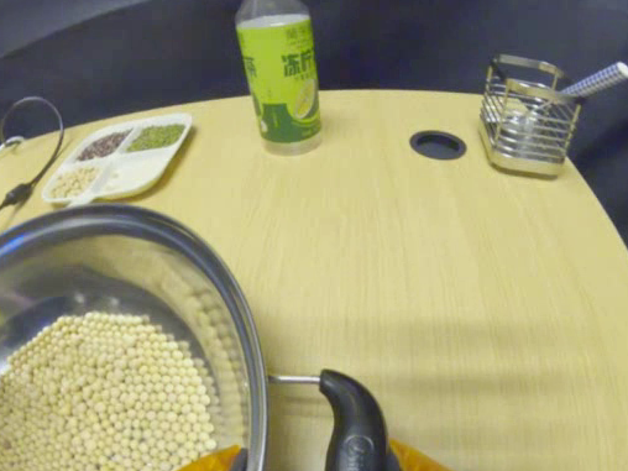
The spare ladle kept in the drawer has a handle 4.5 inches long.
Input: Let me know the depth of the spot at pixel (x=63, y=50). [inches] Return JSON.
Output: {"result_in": 20.1}
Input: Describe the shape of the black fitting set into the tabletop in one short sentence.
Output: The black fitting is round.
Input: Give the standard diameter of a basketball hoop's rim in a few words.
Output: 18 inches (about 46 cm)
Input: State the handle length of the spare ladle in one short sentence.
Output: The spare ladle's handle is 4.5 inches long.
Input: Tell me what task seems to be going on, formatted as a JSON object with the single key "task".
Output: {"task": "handling a metal pan of pale round beans"}
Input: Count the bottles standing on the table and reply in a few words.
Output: One bottle
